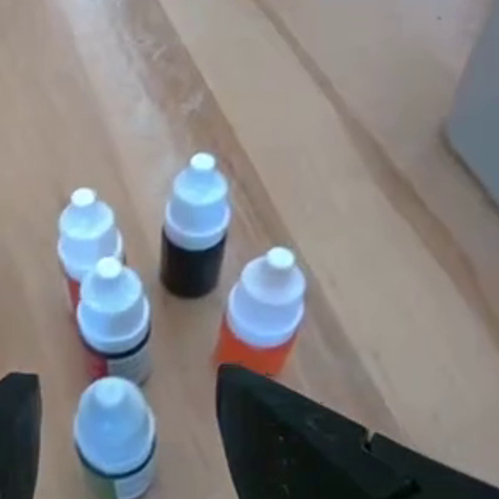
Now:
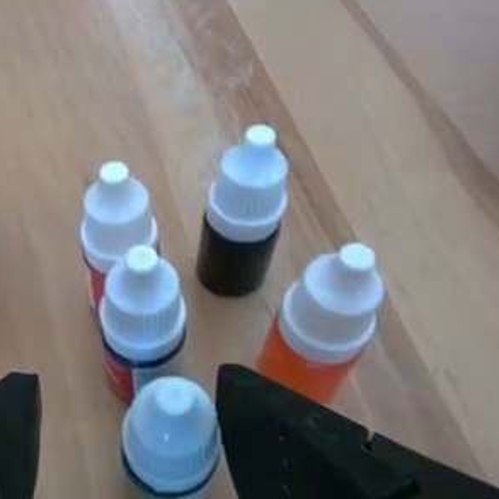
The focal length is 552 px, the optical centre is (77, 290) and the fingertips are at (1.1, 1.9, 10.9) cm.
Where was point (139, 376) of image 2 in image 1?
[114, 367]
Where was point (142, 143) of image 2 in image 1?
[106, 166]
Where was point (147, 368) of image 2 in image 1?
[119, 359]
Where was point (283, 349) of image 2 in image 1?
[232, 338]
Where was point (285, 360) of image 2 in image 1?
[234, 346]
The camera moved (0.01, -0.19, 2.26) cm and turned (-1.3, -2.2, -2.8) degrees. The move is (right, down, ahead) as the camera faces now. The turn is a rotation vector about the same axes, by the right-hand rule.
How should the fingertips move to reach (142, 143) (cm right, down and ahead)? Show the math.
Match in image 1: (106, 166)
Lens distortion: small, but the parallax is too slight for a reliable depth
Estimated depth: about 18.5 cm
Right of the camera = (x - centre x) * depth / focal length = (142 - 77) * 18.5 / 552 = 2.2 cm
Down from the camera = (y - centre y) * depth / focal length = (143 - 290) * 18.5 / 552 = -4.9 cm
From the fingertips = (right, down, depth) - fingertips = (2.2, -4.9, 18.5) - (1.1, 1.9, 10.9) = (1.1, -6.8, 7.6) cm
Between the fingers? no
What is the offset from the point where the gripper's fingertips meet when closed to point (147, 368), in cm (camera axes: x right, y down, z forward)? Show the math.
Match in image 1: (119, 359)
Lens distortion: small
Corrected for the turn = (119, 359) rotated by (1.3, 2.2, 2.8) degrees = (137, 349)
Shift in y = 349 - 368 = -19 px
Pixels from centre = 349 - 290 = 59 px
Depth = (focal length * move down - pixels from centre * move ahead) / shift = (552 * (-0.19) - 59 * 2.26) / (-19) = (-104.88 - 133.34) / (-19) = -238.22 / (-19) = 12.5 cm
Right of the camera = (x - centre x) * depth / focal length = (147 - 77) * 12.5 / 552 = 1.6 cm
Down from the camera = (y - centre y) * depth / focal length = (368 - 290) * 12.5 / 552 = 1.8 cm
From the fingertips = (right, down, depth) - fingertips = (1.6, 1.8, 12.5) - (1.1, 1.9, 10.9) = (0.5, -0.1, 1.6) cm
Between the fingers? no
